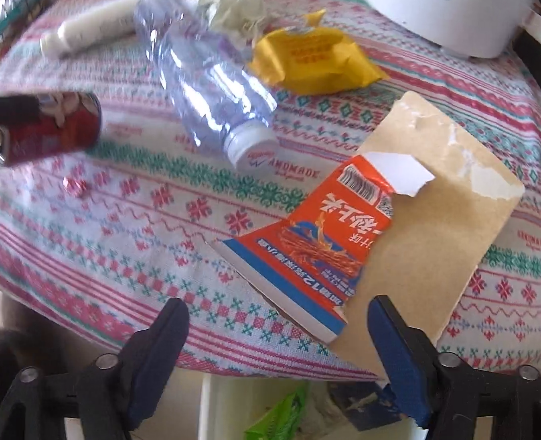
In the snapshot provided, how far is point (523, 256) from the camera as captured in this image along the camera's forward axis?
0.177 meters

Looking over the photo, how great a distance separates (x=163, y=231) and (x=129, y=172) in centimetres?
5.9

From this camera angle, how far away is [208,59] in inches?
7.31

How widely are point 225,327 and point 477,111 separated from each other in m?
0.299

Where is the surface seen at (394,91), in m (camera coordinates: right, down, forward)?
(0.113, -0.118, 0.241)

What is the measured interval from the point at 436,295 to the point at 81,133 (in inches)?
10.98

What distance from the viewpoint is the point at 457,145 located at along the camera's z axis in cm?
17.5

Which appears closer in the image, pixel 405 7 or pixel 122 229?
pixel 122 229

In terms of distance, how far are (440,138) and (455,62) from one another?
18.2cm

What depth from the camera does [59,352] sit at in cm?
42.1

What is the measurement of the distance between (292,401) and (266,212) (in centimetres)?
19.0

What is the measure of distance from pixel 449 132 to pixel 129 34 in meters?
0.354

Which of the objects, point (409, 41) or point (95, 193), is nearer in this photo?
point (95, 193)

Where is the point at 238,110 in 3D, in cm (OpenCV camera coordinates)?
(-1.9, -6.6, 17.2)

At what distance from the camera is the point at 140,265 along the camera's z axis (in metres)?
0.182

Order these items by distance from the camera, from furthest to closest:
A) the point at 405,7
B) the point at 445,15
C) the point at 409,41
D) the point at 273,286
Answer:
the point at 409,41 → the point at 405,7 → the point at 445,15 → the point at 273,286

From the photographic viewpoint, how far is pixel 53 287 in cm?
17.7

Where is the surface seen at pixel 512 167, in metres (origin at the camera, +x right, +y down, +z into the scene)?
(0.224, -0.049, 0.209)

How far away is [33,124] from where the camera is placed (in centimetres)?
14.5

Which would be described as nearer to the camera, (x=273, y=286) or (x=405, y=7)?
(x=273, y=286)

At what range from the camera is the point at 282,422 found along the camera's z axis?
0.812 feet

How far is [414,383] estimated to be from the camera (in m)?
0.056

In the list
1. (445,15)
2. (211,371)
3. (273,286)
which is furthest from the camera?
(445,15)
